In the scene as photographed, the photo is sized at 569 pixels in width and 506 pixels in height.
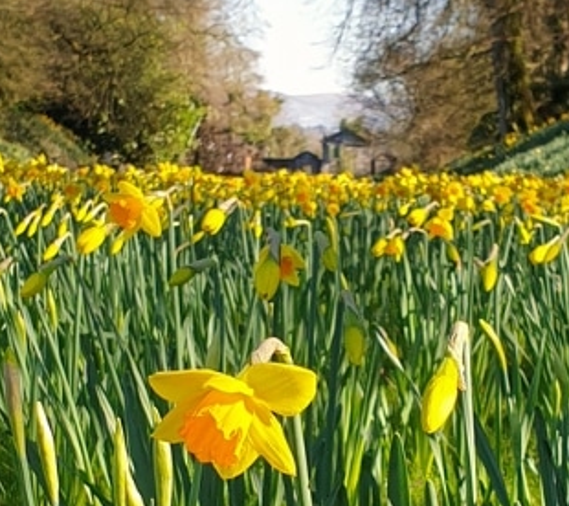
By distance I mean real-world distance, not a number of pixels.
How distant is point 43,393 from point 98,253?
1.11 metres

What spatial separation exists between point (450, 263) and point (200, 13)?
25.9m

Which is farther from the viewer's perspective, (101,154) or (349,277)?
(101,154)

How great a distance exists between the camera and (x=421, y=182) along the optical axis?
5.17 m

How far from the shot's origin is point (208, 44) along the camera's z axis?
28994mm

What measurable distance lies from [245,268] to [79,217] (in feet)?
1.39

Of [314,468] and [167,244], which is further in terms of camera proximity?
[167,244]

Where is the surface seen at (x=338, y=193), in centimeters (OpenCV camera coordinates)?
(22, -24, 496)

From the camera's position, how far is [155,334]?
220cm

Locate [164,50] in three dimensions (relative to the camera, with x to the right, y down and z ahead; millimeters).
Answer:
(-2752, -4608, 27687)

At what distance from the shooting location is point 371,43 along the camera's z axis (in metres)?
18.7

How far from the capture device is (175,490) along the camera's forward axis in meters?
1.32

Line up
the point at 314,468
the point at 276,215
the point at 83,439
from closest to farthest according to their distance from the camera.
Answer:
1. the point at 314,468
2. the point at 83,439
3. the point at 276,215

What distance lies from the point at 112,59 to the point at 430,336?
85.0ft

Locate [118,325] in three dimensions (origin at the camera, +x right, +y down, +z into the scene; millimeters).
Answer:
(-279, 122, 1998)

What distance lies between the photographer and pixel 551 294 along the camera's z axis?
8.45 ft

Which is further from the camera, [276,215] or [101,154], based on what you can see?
[101,154]

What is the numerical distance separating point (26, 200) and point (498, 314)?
117 inches

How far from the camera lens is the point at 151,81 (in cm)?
2763

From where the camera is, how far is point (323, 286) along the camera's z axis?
3.18 m

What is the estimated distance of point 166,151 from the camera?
96.3ft

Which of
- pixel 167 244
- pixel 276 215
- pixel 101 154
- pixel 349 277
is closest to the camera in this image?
pixel 167 244

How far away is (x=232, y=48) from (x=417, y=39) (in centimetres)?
1226
